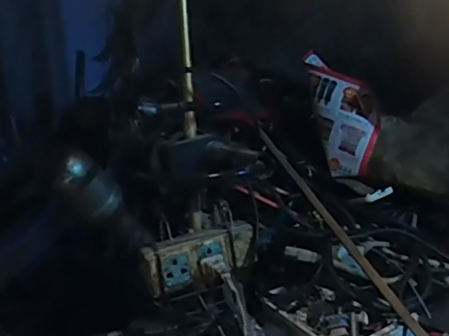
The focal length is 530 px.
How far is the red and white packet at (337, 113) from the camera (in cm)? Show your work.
Opposite edges: (312, 50), (345, 177)
True span ≈ 20.5 cm
Span in pixels = √((345 − 312)² + (177 − 50)²) = 131 px
Depth = focal length × true span / span in pixels = 530 × 20.5 / 131 = 82.9 cm
